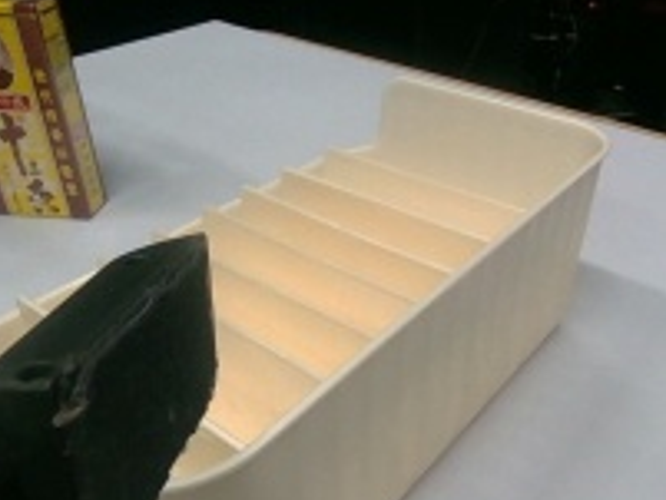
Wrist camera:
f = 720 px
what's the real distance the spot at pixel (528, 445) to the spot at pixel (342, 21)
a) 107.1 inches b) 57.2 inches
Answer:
b
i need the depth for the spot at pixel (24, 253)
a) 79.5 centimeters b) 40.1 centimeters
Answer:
b
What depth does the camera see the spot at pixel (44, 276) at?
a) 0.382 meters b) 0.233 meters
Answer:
a
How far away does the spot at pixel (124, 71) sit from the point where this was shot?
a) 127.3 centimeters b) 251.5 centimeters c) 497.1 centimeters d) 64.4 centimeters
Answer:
d
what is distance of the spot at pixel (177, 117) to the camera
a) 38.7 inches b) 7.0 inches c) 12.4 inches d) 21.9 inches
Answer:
d
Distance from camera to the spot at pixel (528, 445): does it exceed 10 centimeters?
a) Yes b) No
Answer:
a
